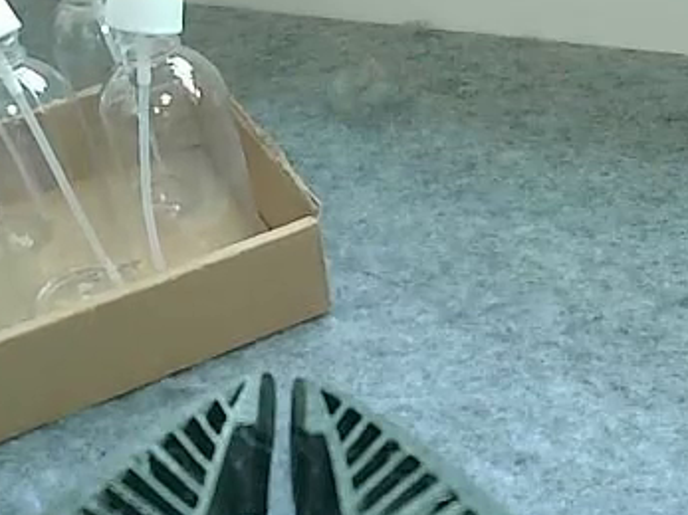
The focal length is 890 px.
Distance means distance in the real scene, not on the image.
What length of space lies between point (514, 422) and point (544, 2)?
0.850 ft

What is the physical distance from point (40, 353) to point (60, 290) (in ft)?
0.235

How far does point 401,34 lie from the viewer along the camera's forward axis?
19.12 inches

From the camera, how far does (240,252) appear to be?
0.921ft

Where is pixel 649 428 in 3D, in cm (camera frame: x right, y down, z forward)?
(8.7, 4.9, 25.7)

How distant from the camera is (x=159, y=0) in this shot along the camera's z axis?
25.8 cm

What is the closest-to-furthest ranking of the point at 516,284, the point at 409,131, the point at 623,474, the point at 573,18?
the point at 623,474 → the point at 516,284 → the point at 409,131 → the point at 573,18

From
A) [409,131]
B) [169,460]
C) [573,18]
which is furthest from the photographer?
[573,18]

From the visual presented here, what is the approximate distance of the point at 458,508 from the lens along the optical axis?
0.333 feet

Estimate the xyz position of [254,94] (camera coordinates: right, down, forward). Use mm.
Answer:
(-46, -84, 454)

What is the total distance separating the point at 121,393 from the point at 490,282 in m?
0.131

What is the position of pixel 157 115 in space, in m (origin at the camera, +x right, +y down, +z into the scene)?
(-0.058, -0.044, 0.275)

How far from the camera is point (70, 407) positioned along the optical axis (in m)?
0.289

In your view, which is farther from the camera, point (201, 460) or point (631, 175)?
point (631, 175)

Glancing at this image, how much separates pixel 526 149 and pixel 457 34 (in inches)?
4.81

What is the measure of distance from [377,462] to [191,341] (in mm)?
190

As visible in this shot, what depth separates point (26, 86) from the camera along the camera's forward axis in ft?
0.941

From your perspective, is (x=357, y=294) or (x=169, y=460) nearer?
(x=169, y=460)

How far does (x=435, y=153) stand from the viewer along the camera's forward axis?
38.7 centimetres

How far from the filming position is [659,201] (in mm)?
340

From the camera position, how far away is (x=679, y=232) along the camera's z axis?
0.323m

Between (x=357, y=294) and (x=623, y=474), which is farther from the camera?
(x=357, y=294)

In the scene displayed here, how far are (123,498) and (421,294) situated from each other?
0.724 feet
